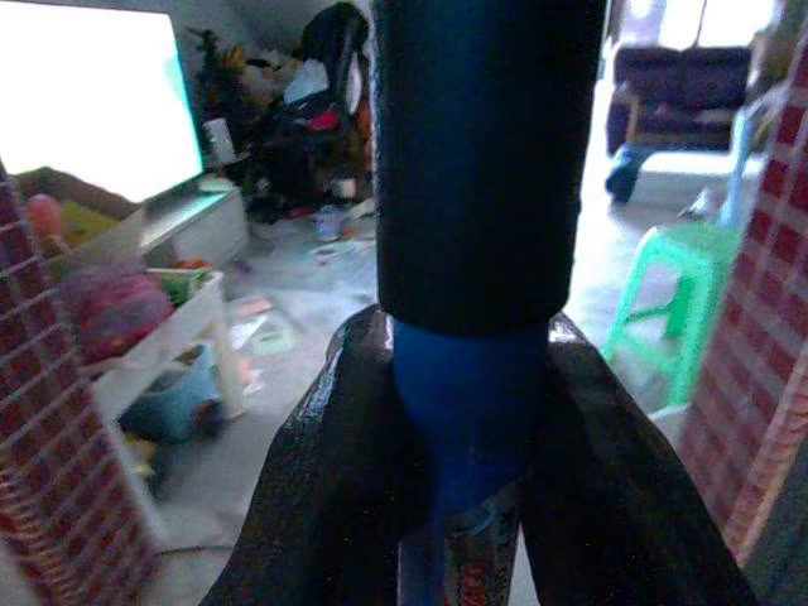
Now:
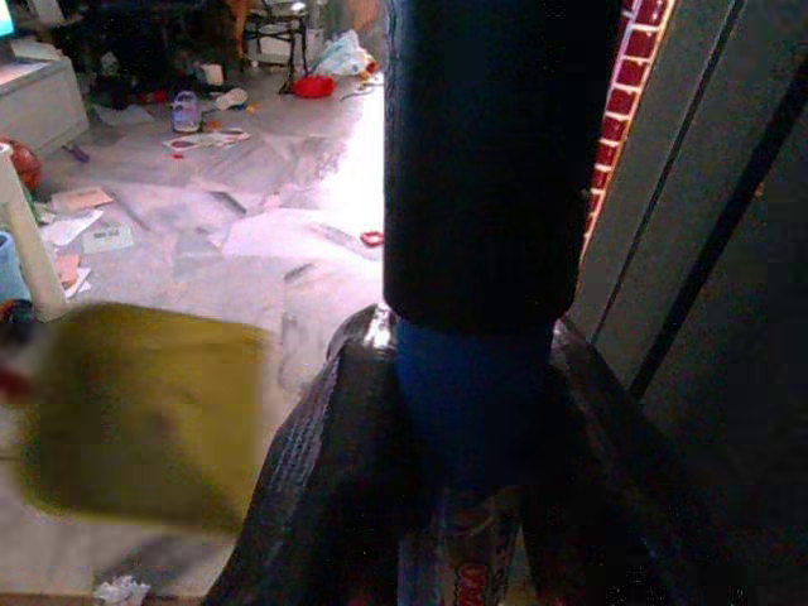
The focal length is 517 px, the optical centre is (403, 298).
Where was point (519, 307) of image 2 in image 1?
on the gripper
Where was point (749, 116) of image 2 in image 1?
out of view
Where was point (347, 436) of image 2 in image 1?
on the gripper
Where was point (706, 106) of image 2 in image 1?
out of view
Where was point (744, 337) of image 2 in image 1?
out of view
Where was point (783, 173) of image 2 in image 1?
out of view
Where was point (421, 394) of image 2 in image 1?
on the gripper
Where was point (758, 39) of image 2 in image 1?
out of view
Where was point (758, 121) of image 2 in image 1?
out of view
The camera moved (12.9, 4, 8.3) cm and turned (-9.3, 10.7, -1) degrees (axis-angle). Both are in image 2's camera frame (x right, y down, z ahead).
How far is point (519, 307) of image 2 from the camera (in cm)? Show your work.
Same point in image 1: it moves with the camera, so can't triangulate
Estimated depth ≈ 5.9 cm
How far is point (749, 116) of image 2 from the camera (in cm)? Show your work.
Same point in image 1: out of view, so can't triangulate
Estimated depth ≈ 37.2 cm
